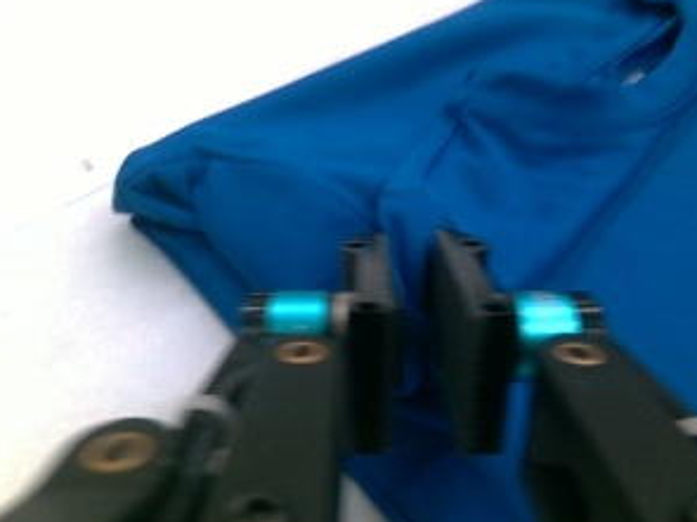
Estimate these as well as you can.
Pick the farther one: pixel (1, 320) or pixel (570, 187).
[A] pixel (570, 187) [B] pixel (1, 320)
A
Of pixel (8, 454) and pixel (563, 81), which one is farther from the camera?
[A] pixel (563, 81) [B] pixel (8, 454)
A
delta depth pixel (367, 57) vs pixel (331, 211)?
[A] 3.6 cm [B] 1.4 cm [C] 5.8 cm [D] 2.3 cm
C
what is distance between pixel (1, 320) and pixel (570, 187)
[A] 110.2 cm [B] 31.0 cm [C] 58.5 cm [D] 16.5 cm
D
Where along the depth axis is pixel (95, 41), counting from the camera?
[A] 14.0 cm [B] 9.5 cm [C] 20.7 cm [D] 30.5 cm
C
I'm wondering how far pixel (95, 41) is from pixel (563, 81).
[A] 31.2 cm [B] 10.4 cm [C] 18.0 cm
C
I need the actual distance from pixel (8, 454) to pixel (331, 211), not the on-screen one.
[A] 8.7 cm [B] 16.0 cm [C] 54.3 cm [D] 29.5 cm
A
